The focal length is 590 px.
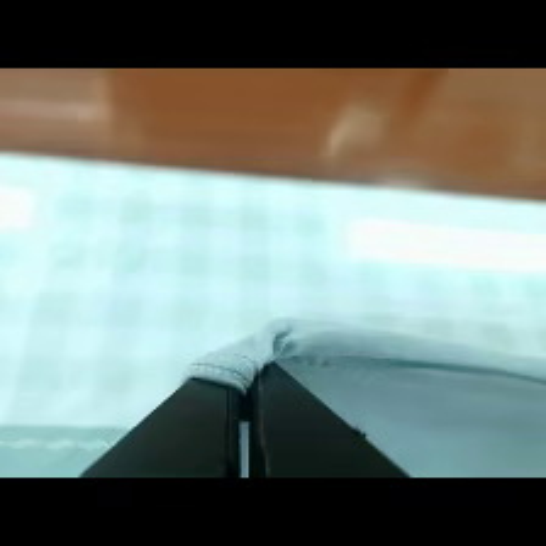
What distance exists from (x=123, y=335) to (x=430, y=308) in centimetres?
38.1

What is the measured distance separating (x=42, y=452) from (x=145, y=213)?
12.59 inches

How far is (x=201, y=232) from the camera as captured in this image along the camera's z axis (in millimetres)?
755

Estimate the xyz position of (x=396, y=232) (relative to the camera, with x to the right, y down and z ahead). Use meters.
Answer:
(0.194, -0.068, 0.801)

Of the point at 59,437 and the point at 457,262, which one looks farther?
the point at 457,262

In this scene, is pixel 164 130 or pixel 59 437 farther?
pixel 164 130

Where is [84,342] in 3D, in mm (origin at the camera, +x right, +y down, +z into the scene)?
(-190, 67, 654)

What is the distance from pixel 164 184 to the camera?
2.586 feet

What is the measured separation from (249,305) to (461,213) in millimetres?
350

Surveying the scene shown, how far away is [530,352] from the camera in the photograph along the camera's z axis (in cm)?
72.7

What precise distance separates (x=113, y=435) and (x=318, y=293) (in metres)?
0.297

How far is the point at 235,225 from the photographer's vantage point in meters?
0.769

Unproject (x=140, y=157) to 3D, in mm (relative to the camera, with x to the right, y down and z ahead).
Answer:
(-156, -172, 801)

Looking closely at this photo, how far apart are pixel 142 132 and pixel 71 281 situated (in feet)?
0.769

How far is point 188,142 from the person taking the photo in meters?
0.802

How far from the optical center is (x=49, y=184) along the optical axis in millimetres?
762

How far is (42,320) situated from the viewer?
66.0cm

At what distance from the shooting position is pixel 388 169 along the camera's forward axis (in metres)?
0.843

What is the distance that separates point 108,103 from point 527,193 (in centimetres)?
61.6

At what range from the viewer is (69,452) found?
589 millimetres

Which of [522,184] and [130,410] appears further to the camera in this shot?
[522,184]
